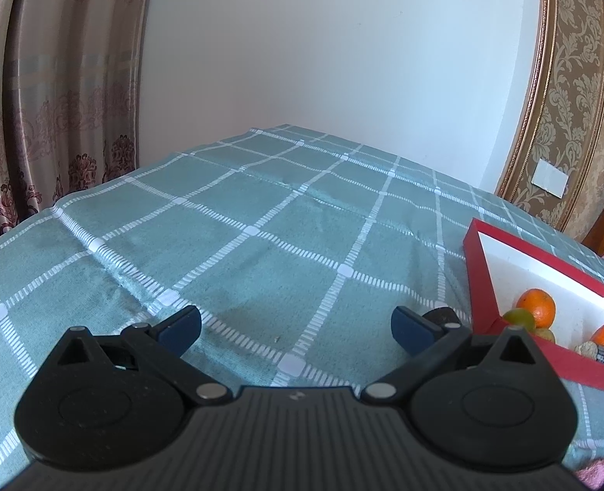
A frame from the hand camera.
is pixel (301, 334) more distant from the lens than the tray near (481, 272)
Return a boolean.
false
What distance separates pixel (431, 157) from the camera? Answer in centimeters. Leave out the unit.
77
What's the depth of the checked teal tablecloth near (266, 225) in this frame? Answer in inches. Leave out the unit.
10
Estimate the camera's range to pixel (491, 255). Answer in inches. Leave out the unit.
11
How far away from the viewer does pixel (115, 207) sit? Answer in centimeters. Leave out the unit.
23
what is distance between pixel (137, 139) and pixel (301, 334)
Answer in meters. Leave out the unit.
0.96
